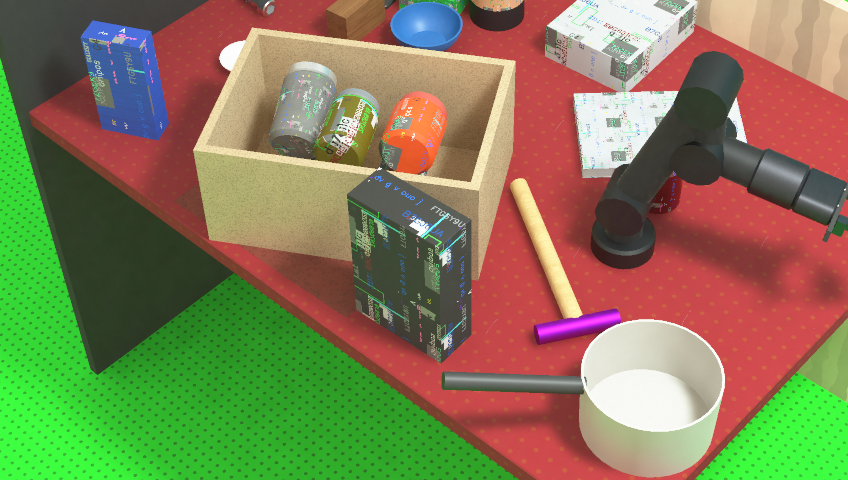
Quick one: depth of the box @ [618, 37]? I need it in feet. Format: JSON

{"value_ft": 7.5}

What's the z-distance of the spot at [798, 204] from the camera? I need it in feet. Format: JSON

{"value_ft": 6.0}

How far off is the spot at [231, 316] from whoever took this picture? I need it in feet. Format: JSON

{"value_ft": 9.3}

Checking: how far is the block @ [354, 18] from my camera right now? I need it in feet. Format: JSON

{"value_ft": 7.7}

How much distance separates the camera from the spot at [595, 141]? I need it in feet. Format: JSON

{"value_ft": 7.2}

How far does the spot at [278, 256] lie from the point of view of this shot? I need it in feet. Format: JSON

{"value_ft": 6.8}

